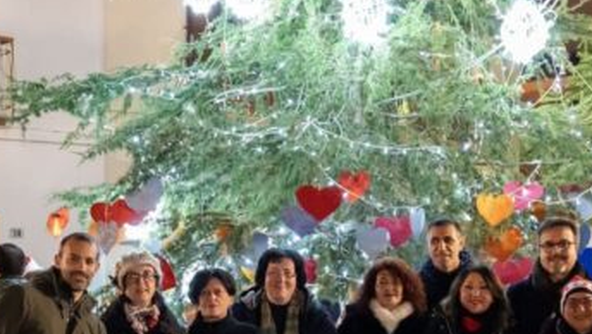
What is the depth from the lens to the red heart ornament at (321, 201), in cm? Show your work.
Edges: (295, 200), (343, 200)
Physical size parallel to the image plane ≈ 35.9 cm
Apparent size = 343 - 295 = 48 px
Focal length ≈ 1170 px
Depth = focal length * physical size / apparent size = 1170 * 35.9 / 48 = 875.1 cm
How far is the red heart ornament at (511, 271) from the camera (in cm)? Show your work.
Edges: (497, 276), (534, 262)
Physical size parallel to the image plane ≈ 32.6 cm
Apparent size = sqrt((534 - 497)^2 + (276 - 262)^2) = 40 px
Depth = focal length * physical size / apparent size = 1170 * 32.6 / 40 = 953.5 cm
